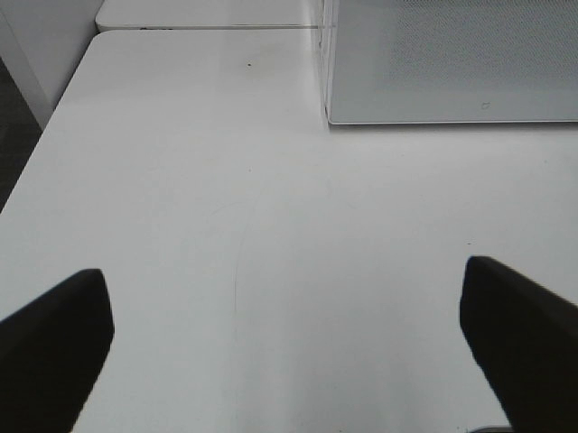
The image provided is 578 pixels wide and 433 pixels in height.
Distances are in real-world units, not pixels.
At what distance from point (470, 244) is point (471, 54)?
0.195 m

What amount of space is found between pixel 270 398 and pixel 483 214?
27.5 centimetres

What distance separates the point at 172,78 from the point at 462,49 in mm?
375

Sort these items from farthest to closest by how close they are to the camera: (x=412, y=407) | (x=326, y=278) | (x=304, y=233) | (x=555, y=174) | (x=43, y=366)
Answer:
1. (x=555, y=174)
2. (x=304, y=233)
3. (x=326, y=278)
4. (x=412, y=407)
5. (x=43, y=366)

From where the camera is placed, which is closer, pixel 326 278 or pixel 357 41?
pixel 326 278

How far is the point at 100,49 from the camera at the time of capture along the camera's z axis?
0.670m

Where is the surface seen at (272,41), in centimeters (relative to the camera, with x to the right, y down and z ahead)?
(-2.3, -23.5, 68.0)

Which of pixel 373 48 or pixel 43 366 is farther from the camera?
pixel 373 48

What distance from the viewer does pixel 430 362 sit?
356mm

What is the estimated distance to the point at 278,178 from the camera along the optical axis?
1.613 feet

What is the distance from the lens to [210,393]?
1.122 ft

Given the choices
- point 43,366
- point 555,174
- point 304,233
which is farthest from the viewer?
point 555,174

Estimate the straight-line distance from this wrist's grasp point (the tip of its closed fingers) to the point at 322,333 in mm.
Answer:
267

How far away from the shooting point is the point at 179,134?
542 millimetres

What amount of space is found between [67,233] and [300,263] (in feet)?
0.764

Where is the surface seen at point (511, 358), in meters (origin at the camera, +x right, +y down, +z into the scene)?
(0.050, 0.036, 0.100)

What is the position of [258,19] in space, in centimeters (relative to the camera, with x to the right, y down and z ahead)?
(-4.6, -28.7, 72.4)

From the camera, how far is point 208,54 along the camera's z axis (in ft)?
2.163

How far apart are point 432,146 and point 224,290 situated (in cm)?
29.2

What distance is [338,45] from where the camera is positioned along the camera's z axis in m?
0.449

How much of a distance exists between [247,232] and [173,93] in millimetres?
258

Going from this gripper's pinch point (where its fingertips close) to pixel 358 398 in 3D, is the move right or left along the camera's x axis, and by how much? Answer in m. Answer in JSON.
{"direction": "right", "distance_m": 0.053}

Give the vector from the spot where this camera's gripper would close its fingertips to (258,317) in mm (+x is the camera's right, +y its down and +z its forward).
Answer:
(-24, 72, 261)

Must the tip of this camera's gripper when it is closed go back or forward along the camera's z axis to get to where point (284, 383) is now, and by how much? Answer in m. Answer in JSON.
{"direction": "forward", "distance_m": 0.225}

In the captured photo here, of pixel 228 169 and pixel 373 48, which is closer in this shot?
pixel 373 48

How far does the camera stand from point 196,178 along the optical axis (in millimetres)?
493

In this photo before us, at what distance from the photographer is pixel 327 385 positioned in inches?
13.57
